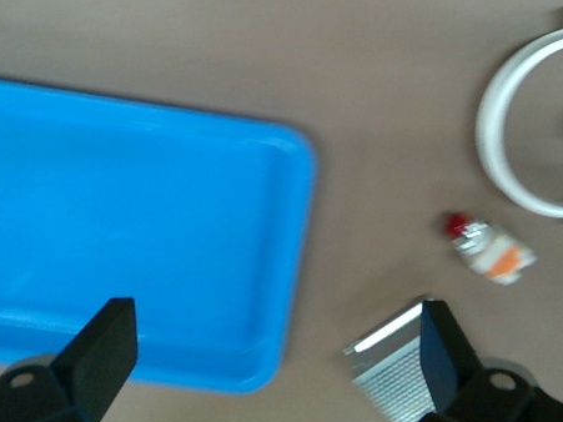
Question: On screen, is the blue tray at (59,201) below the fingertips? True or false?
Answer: False.

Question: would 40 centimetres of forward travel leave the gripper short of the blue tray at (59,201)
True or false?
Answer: False.

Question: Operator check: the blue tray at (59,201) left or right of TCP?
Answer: left

